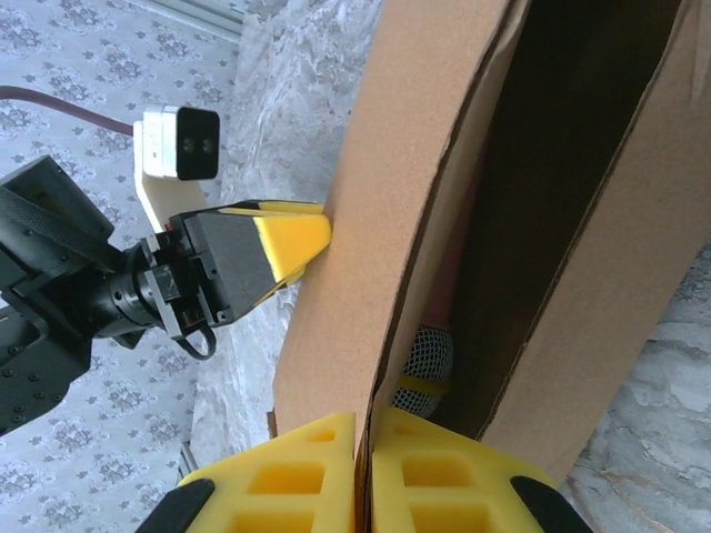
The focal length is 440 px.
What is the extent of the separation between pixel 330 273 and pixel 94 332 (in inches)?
7.13

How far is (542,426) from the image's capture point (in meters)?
0.131

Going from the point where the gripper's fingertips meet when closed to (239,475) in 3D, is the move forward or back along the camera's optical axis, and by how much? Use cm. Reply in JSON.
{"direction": "back", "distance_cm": 2.8}

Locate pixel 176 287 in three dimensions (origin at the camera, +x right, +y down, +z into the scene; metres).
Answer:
(-0.097, 0.011, 0.232)

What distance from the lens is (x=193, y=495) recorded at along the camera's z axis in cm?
6.0

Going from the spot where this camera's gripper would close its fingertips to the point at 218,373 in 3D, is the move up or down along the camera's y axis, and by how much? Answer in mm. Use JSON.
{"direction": "down", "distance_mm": 111}

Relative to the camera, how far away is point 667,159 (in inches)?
4.18

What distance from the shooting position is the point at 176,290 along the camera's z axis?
0.232m

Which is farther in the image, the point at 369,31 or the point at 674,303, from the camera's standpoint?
the point at 369,31

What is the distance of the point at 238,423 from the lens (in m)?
0.496

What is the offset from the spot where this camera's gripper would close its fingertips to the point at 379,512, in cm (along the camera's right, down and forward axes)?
(0.2, -0.3, -3.7)

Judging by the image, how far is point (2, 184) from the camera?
0.233 metres

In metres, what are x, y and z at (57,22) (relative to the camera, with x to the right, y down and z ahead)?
(-0.436, -0.356, 0.626)

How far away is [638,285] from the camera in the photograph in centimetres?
11.9

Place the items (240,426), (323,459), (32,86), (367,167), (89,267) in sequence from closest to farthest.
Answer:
(323,459)
(367,167)
(89,267)
(240,426)
(32,86)

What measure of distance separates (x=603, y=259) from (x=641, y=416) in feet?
0.225

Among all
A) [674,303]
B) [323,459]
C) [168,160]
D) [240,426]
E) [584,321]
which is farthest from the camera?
[240,426]

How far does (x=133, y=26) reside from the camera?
67.7 cm

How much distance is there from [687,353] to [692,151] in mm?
66

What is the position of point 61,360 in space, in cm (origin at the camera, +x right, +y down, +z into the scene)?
(-18.5, 5.8, 26.9)

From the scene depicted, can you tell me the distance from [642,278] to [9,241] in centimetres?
29.6

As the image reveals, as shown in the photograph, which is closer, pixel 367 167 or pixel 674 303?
pixel 674 303

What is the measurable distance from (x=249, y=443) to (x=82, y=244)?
0.291 m

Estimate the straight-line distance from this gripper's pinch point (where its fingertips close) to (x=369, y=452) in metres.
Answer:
0.020

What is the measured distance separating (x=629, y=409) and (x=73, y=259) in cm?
28.7

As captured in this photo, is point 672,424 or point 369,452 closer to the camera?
point 369,452

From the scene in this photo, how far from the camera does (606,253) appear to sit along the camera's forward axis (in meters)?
0.112
